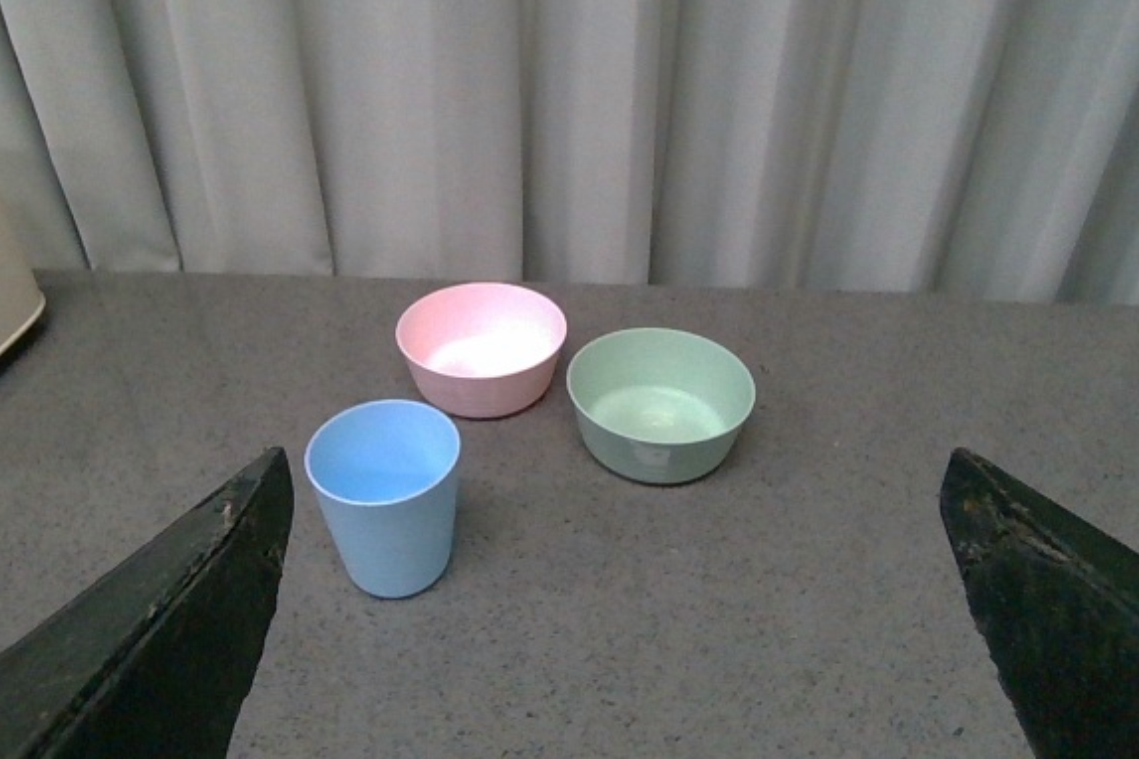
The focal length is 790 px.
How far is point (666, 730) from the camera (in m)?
0.36
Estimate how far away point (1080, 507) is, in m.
0.47
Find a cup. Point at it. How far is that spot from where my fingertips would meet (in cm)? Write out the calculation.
Where the fingertips would meet: at (598, 469), depth ≈ 10.0 cm
Cup: at (382, 461), depth ≈ 44.3 cm
Forward = object depth − fingertip depth = 44.3 − 10.0 = 34.3 cm
Right of the fingertips ≈ -9.4 cm
Down from the fingertips ≈ 7.3 cm
Straight-line distance = √(forward² + right² + down²) = √(34.3² + (-9.4)² + 7.3²) = 36.3 cm
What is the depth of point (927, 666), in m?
0.38
